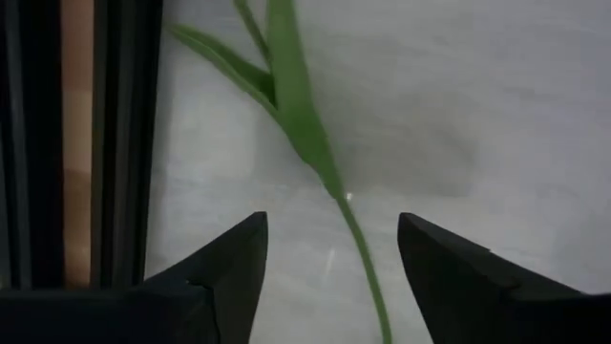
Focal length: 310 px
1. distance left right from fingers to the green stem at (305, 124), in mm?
left: 12
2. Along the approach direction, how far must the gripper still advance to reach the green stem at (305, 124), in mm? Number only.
54
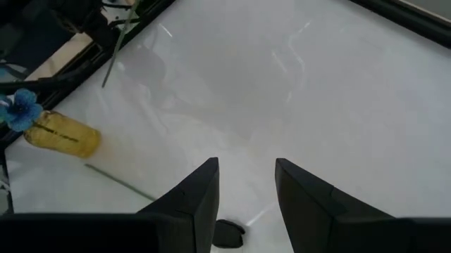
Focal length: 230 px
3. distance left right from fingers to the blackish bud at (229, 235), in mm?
left: 9
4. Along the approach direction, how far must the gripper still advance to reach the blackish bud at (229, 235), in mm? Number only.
125
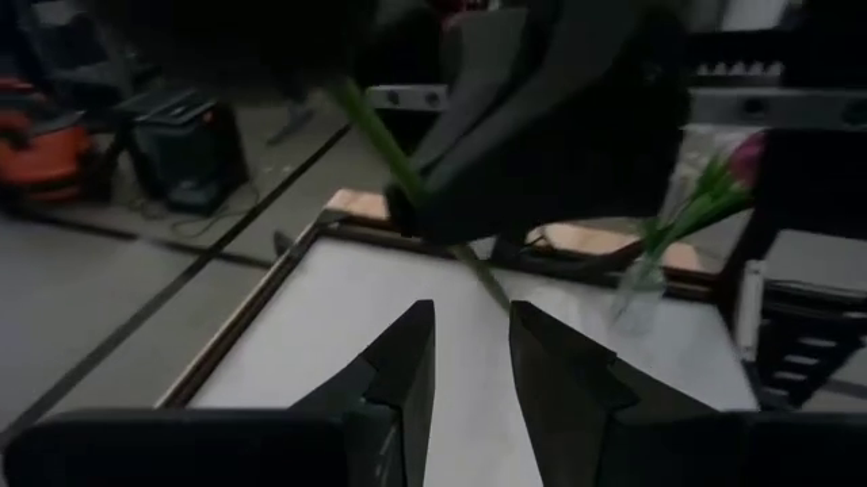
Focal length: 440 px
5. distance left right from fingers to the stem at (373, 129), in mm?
left: 23
